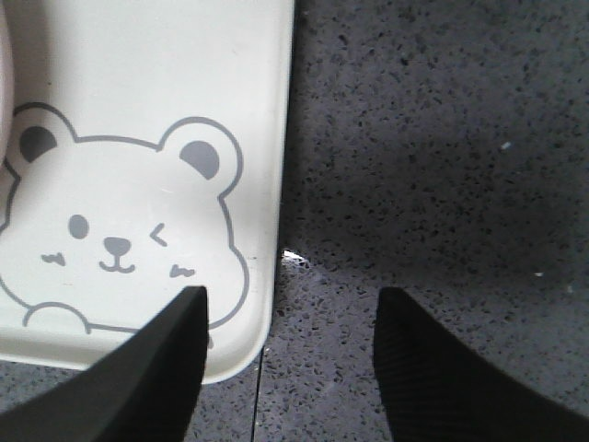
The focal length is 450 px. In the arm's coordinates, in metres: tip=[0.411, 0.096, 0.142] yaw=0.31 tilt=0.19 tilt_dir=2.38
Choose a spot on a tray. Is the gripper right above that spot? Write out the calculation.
Tray: at (142, 174)
Spot straight below the gripper: (307, 244)
Offset right in the picture ≈ -0.068 m
Offset up in the picture ≈ 0.026 m
Picture right, in the arm's axes = (cos(yaw), sin(yaw)) = (cos(0.31), sin(0.31)) = (0.952, 0.305)
Picture up, in the arm's axes = (-sin(yaw), cos(yaw)) = (-0.305, 0.952)
Move = offset right × picture right + offset up × picture up = -0.068 × (0.952, 0.305) + 0.026 × (-0.305, 0.952) = (-0.073, 0.004) m
New position = tip + move = (0.411, 0.096) + (-0.073, 0.004) = (0.338, 0.100) m
Distance to move = √((-0.073)² + 0.004²) = 0.073 m
Lined up (within 0.02 m)? 0.073 ≥ 0.02, so no
